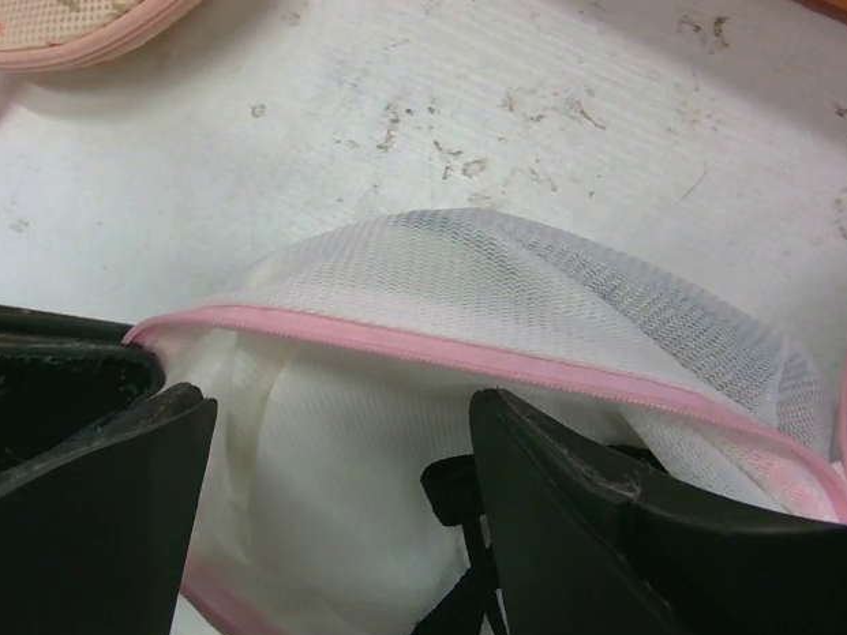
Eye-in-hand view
distance camera to the laundry bag at (424, 307) (m): 0.123
left or right the laundry bag at (424, 307): right
